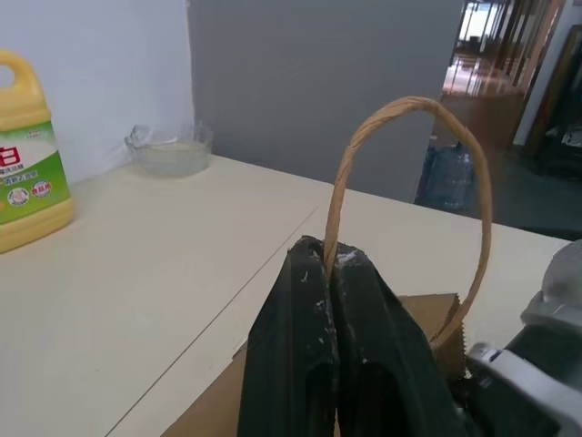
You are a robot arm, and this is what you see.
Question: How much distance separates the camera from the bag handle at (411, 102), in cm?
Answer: 9.2

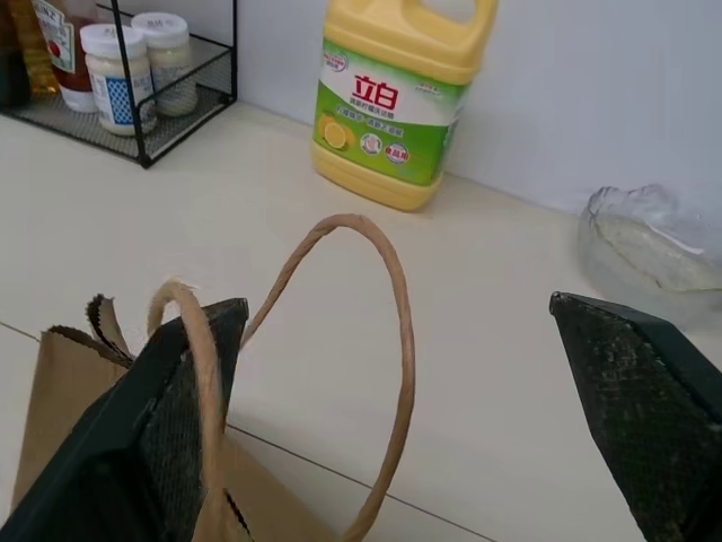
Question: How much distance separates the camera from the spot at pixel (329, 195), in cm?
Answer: 49.5

